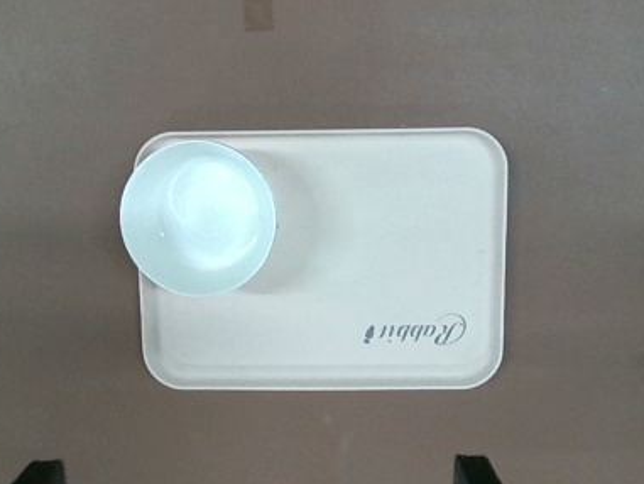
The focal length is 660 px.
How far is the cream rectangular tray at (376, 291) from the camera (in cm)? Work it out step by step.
Physical size ≈ 22.0 cm
Opposite edges: (321, 131), (324, 389)
Size in the image = √((324 − 321)² + (389 − 131)²) = 258 px
Distance = focal length × physical size ÷ size in the image = 660 × 22.0 ÷ 258 = 56.3 cm
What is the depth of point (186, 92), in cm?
53.9
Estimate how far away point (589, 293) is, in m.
0.549
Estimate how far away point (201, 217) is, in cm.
53.5
